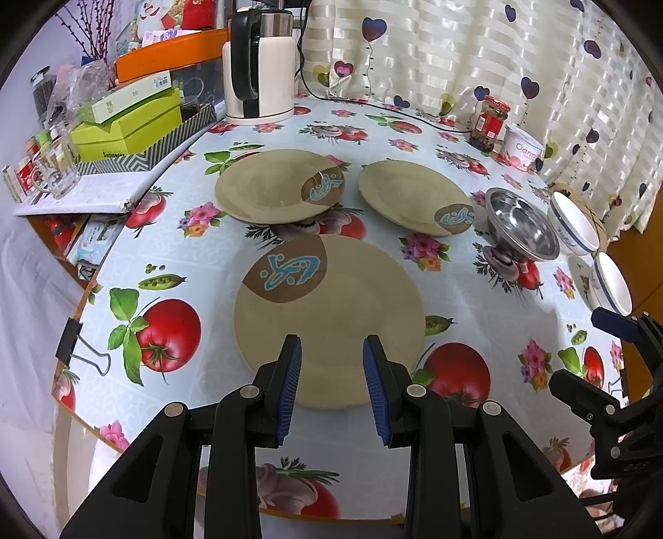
Please tell me the depth of pixel (257, 140) as seen from the camera.
35.9cm
which one is more distant pixel (362, 457) or pixel (267, 229)
pixel (267, 229)
Looking at this photo, what's the depth of pixel (426, 71)?
43.1cm
depth from camera for pixel (191, 280)
20.8cm
Camera-to-pixel (299, 76) range?
47.1cm
So how far away from us is pixel (378, 458) in this picture?
14.1cm
